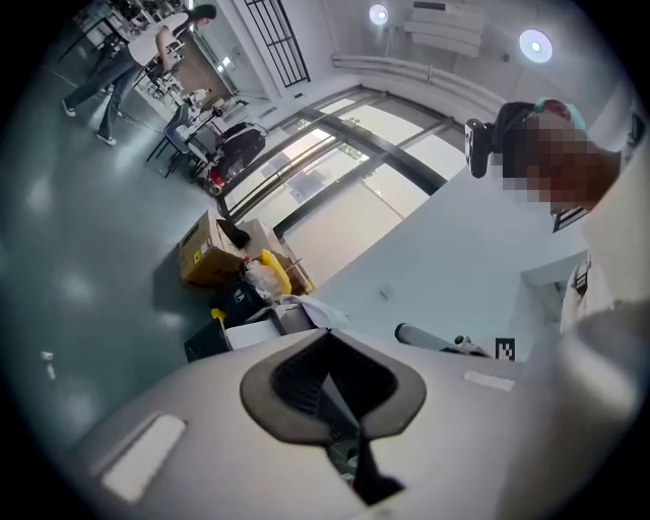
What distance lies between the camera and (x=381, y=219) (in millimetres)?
1613

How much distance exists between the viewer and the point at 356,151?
1967 millimetres

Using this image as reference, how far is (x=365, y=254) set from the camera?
1219 mm

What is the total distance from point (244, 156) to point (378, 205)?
2.276m

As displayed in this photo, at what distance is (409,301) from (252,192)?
2.463 meters

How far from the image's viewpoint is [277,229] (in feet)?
6.040

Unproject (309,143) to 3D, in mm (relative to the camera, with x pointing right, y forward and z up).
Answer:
(-298, 2239, 1914)

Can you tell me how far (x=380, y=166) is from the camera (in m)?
1.824

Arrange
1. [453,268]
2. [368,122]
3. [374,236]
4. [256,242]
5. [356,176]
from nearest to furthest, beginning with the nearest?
1. [453,268]
2. [256,242]
3. [374,236]
4. [356,176]
5. [368,122]

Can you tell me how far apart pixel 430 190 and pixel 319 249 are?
59.08 inches

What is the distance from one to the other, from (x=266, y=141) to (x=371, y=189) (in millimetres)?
2458

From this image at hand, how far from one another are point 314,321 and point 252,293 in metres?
0.616

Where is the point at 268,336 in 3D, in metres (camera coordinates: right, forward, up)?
(-0.141, 0.334, -0.194)

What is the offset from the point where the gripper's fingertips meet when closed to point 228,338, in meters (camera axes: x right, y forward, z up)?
(-0.175, 0.105, -0.085)

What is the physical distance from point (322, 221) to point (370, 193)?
675 millimetres

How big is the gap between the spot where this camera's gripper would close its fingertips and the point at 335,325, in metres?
0.460

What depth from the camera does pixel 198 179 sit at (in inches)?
76.90

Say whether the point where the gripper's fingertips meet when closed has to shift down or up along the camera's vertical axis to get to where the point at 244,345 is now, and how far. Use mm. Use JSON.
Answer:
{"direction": "down", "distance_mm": 121}

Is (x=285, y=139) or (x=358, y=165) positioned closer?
(x=358, y=165)

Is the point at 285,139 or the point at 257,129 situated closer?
the point at 257,129

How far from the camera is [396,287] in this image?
3.621 feet

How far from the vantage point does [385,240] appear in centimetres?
121.2

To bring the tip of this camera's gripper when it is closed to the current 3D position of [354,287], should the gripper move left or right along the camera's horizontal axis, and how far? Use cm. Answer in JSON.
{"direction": "right", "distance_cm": 21.1}

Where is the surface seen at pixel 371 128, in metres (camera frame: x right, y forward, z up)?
(0.729, 2.038, 2.118)

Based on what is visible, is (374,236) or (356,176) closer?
(374,236)

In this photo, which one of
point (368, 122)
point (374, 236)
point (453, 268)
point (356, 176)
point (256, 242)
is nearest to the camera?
point (453, 268)

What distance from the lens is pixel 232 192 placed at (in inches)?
93.05
